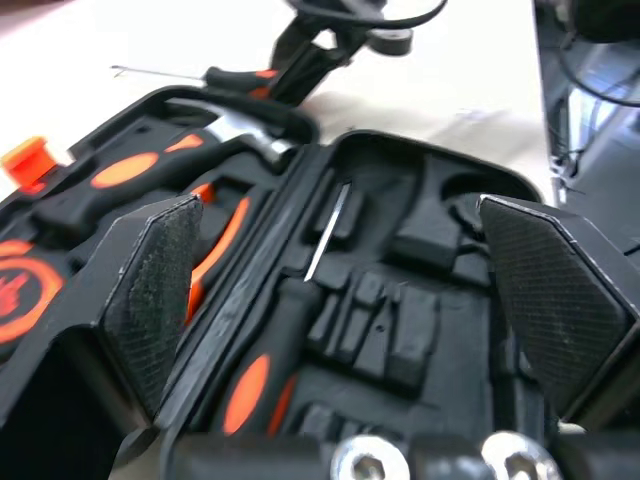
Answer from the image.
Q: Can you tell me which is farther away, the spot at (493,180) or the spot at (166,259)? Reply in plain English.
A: The spot at (493,180), by depth.
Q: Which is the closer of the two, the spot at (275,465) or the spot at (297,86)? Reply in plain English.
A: The spot at (275,465) is nearer the lens.
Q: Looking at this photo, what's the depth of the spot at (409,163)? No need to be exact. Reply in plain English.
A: It's 28 centimetres away.
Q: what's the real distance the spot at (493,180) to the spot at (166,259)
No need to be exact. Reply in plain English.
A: Somewhere around 24 centimetres.
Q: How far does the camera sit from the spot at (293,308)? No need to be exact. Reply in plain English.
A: It's about 19 centimetres away.
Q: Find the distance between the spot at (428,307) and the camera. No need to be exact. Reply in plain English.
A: It's 20 centimetres away.
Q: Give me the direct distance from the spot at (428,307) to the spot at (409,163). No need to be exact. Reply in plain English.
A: approx 12 centimetres
